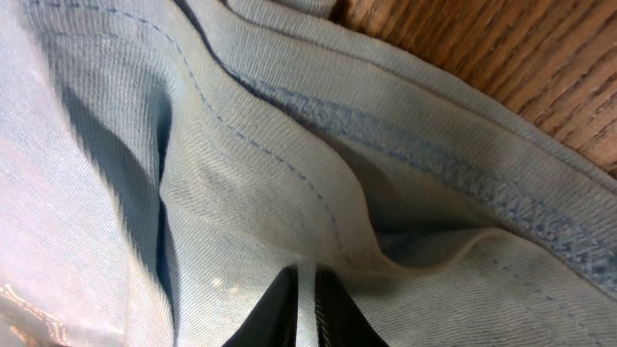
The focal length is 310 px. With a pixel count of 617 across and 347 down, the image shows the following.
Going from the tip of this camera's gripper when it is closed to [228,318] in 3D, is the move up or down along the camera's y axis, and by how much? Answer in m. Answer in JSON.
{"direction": "down", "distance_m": 0.019}

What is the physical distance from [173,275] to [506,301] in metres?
0.11

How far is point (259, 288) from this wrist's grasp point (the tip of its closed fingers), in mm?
16

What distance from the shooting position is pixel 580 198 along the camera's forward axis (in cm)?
6.0

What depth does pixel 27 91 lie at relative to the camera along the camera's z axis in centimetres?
10.6

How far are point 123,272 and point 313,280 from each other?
98 millimetres

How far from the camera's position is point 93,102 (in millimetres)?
97

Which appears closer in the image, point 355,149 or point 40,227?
point 355,149

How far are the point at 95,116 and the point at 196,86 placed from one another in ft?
0.14

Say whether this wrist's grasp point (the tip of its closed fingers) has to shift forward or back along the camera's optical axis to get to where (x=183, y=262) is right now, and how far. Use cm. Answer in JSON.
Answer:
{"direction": "forward", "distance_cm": 1.9}

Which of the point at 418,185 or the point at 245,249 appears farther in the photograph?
the point at 245,249

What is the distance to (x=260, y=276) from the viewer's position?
98 mm

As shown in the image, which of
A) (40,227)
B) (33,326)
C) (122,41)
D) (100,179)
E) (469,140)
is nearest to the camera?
(469,140)

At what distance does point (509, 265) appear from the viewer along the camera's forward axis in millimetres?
71

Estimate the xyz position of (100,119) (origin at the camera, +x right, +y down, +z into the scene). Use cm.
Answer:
(-6.6, -1.7, 9.9)

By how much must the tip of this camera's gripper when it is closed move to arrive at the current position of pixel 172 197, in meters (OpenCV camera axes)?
(-0.043, -0.027, 0.006)

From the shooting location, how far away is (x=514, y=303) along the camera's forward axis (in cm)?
7.4

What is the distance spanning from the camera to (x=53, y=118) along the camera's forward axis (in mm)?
108

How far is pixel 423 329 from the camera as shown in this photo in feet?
0.29

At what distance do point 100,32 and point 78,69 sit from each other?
17mm

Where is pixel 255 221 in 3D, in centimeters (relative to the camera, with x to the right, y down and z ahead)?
(-1.4, 1.4, 8.7)

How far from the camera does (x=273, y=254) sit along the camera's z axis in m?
0.09

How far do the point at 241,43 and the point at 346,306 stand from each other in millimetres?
63

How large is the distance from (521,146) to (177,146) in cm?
8.6

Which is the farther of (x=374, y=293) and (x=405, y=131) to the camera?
(x=374, y=293)

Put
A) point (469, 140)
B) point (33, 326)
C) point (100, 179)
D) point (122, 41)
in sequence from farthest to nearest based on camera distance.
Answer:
point (33, 326), point (100, 179), point (122, 41), point (469, 140)

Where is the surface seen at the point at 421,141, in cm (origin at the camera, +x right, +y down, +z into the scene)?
(2.4, -0.7, 6.5)
